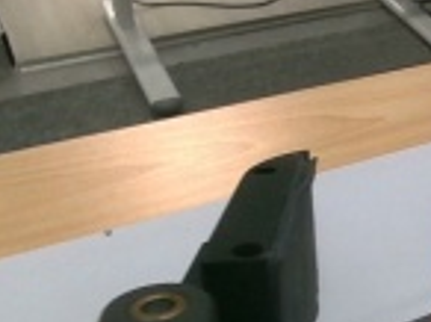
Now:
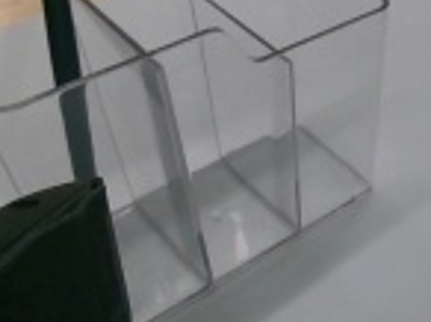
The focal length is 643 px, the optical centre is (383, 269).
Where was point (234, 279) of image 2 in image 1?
out of view
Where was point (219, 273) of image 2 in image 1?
out of view
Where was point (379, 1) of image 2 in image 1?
out of view
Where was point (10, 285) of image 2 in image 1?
on the gripper
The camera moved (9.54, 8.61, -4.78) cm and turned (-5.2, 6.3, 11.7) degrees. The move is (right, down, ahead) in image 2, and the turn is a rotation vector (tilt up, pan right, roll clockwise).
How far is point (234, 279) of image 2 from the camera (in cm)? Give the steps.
Match in image 1: out of view, so can't triangulate
Depth ≈ 24.3 cm
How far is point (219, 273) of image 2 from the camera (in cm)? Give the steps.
Match in image 1: out of view, so can't triangulate
Depth ≈ 23.7 cm
